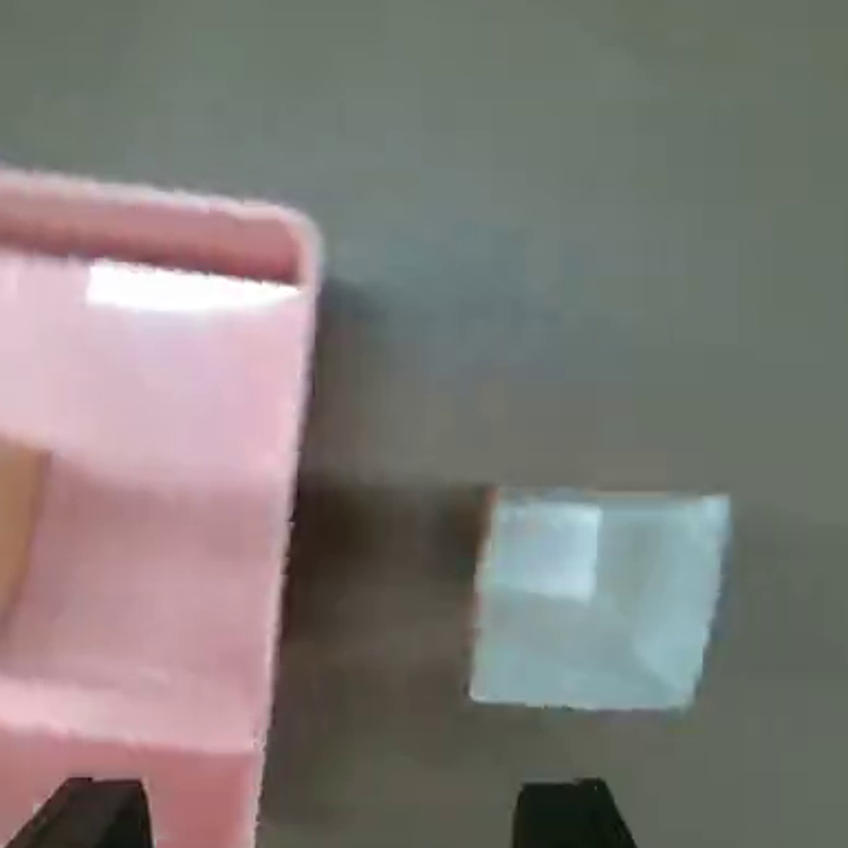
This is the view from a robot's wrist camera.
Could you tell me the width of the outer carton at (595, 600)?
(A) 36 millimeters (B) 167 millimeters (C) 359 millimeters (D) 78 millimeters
(D) 78 millimeters

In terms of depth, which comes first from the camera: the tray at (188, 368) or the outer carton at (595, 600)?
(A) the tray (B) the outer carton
(B) the outer carton

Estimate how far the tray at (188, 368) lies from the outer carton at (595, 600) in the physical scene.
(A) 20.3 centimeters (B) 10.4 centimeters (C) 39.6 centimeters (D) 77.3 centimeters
(A) 20.3 centimeters

